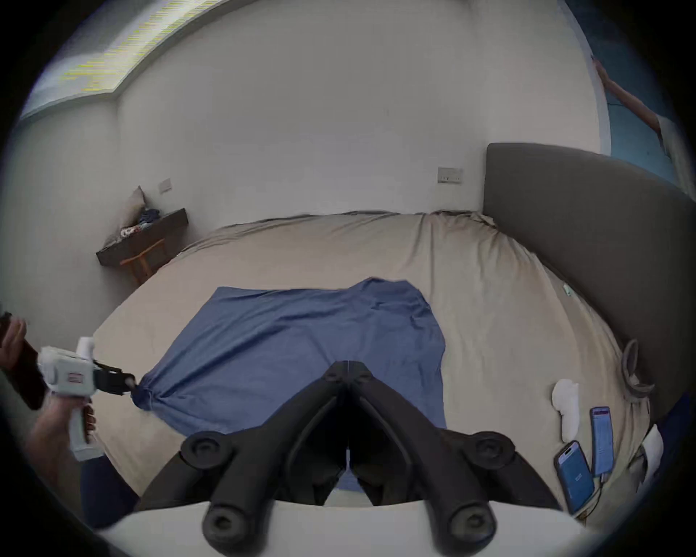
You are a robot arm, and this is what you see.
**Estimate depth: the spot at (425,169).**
43.2 inches

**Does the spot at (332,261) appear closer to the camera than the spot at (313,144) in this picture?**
yes

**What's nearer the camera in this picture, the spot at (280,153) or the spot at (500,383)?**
the spot at (500,383)

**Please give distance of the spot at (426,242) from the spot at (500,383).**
25.7 inches

